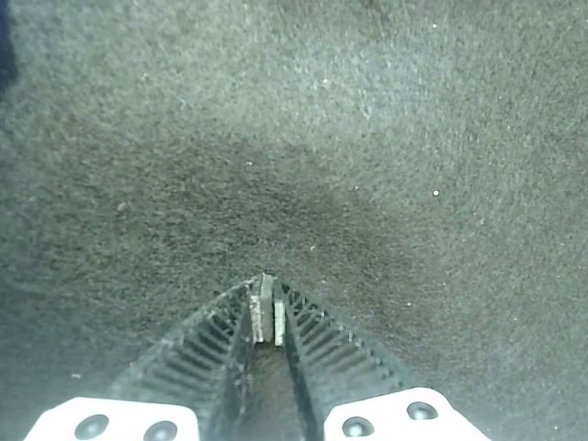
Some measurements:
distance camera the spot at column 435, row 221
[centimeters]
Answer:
Approximately 14.8 centimetres
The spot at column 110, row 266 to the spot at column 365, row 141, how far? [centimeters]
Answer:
Approximately 9.0 centimetres
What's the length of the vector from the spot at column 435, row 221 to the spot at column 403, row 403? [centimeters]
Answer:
Approximately 7.6 centimetres
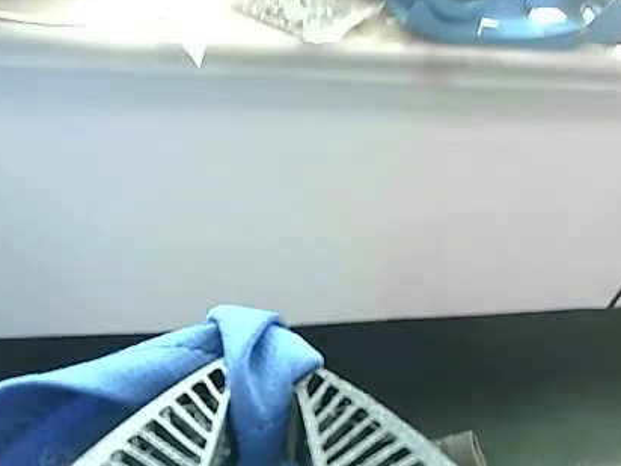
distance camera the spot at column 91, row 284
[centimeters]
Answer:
Approximately 50.7 centimetres
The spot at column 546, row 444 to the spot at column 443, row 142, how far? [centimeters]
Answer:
Approximately 23.8 centimetres
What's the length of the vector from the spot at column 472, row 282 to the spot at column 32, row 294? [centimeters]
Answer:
Approximately 35.0 centimetres
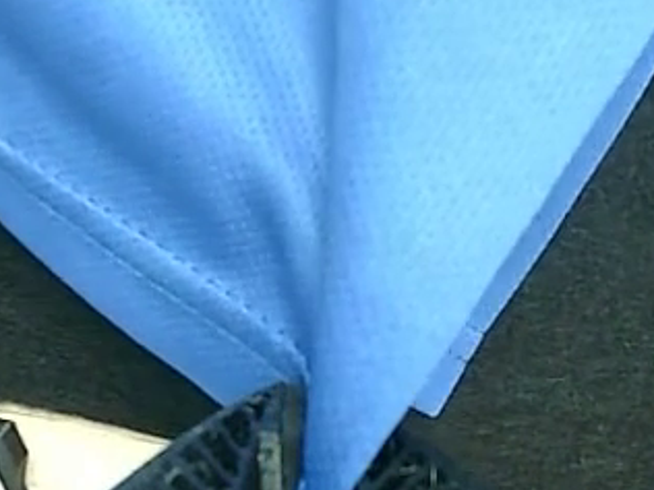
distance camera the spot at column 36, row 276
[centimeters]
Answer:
Approximately 17.7 centimetres
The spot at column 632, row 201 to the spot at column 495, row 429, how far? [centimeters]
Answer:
Approximately 5.1 centimetres
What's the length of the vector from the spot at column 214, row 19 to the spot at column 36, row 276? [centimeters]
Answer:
Approximately 7.0 centimetres
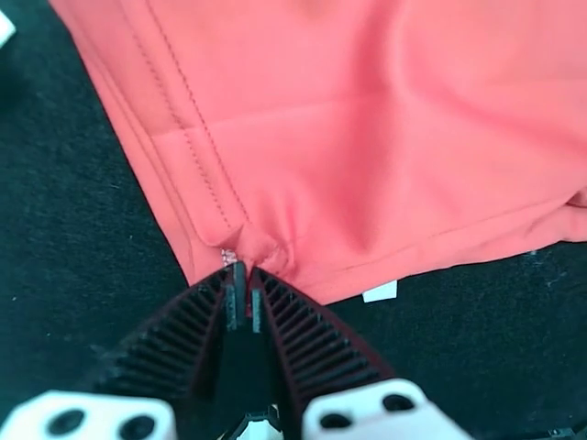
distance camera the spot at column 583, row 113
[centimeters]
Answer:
Approximately 13.9 centimetres
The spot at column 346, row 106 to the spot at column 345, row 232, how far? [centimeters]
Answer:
Approximately 4.4 centimetres
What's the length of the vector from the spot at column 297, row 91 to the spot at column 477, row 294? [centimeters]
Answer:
Approximately 11.9 centimetres
